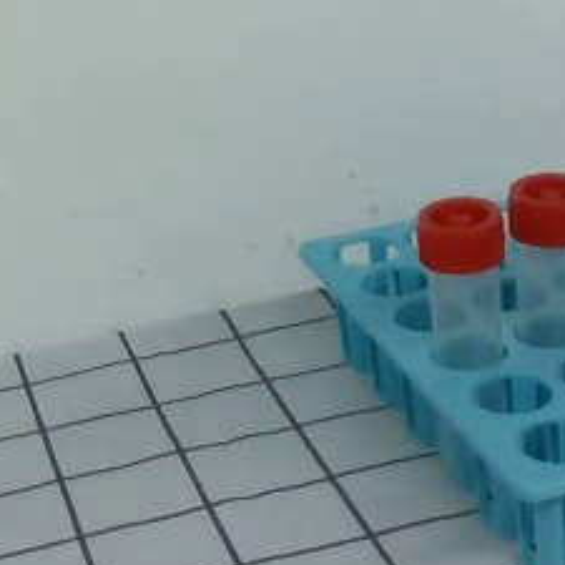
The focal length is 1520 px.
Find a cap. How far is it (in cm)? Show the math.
Position in the image: (460, 229)
Edges: (418, 234), (503, 234)
Size in pixels = 503 − 418 = 85 px
Physical size ≈ 2.9 cm
Depth = focal length × physical size / size in pixels = 1520 × 2.9 / 85 = 51.9 cm
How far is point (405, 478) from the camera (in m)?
0.566
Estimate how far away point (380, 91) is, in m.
0.696
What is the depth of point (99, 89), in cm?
65.8
